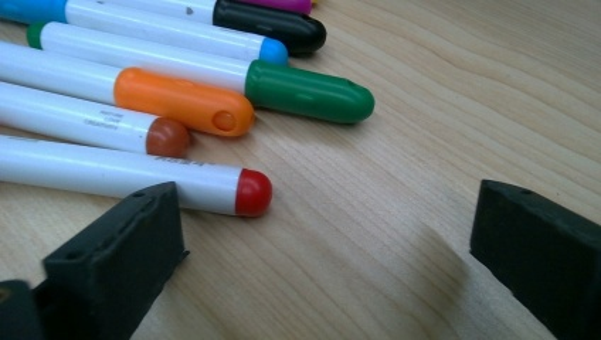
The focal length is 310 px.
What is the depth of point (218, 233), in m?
0.099
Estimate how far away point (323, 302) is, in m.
0.092
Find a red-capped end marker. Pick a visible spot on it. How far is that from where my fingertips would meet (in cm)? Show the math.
Where the fingertips would meet: at (324, 188), depth ≈ 11.2 cm
Red-capped end marker: at (253, 196), depth ≈ 9.4 cm
Forward = object depth − fingertip depth = 9.4 − 11.2 = -1.8 cm
Right of the fingertips ≈ -2.3 cm
Down from the fingertips ≈ 0.1 cm
Straight-line distance = √(forward² + right² + down²) = √((-1.8)² + (-2.3)² + 0.1²) = 2.9 cm
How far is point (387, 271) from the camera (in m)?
0.097
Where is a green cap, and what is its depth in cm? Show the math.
Location: (301, 92)
Edges: (247, 81), (373, 107)
Apparent span = √((373 − 247)² + (107 − 81)²) = 129 px
Real span ≈ 4.8 cm
Distance = focal length × real span / apparent span = 310 × 4.8 / 129 = 11.5 cm
